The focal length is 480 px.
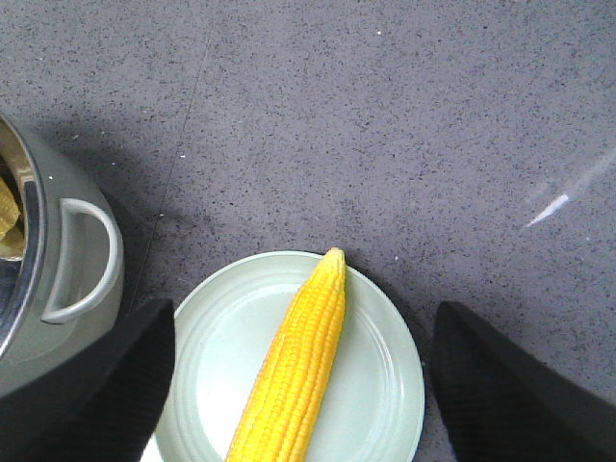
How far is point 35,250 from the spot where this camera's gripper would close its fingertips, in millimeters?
211

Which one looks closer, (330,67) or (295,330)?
(295,330)

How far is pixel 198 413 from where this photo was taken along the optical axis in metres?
0.36

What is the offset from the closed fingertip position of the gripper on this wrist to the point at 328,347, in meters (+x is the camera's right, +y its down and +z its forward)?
(0.015, 0.063, 0.213)

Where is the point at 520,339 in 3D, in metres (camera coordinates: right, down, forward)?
(0.169, 0.098, 0.380)

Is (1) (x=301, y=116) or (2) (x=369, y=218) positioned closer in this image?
(2) (x=369, y=218)

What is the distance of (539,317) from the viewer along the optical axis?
0.39 metres

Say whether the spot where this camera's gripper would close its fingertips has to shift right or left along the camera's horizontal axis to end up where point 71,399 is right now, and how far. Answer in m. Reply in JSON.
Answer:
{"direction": "left", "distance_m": 0.036}

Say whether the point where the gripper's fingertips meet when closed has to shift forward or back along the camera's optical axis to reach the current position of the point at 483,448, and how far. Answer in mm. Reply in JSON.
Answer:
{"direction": "back", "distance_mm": 27}

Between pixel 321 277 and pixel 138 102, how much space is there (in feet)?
0.82

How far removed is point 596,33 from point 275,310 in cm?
41.3

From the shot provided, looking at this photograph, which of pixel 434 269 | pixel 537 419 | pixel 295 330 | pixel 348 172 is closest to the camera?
pixel 537 419

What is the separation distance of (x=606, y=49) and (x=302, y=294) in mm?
386

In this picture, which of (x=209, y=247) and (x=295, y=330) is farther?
(x=209, y=247)

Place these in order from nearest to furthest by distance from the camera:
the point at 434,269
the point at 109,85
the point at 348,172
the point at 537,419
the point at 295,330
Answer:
the point at 537,419 < the point at 295,330 < the point at 434,269 < the point at 348,172 < the point at 109,85

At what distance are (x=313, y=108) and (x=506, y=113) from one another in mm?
180

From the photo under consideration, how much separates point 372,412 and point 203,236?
0.20m

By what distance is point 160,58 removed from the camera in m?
0.47

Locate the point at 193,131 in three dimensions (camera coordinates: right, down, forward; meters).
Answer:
(-0.105, -0.078, 0.443)

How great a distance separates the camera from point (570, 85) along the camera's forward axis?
1.490 ft

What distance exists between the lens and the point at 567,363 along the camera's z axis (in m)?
0.37

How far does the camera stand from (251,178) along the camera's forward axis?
42.6cm

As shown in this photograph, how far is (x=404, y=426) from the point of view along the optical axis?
0.34 meters

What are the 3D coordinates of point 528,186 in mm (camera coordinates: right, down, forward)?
(195, -26, 422)

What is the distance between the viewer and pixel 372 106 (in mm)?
450

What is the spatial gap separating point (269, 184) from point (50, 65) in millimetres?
249

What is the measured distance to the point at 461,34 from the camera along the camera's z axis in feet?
1.56
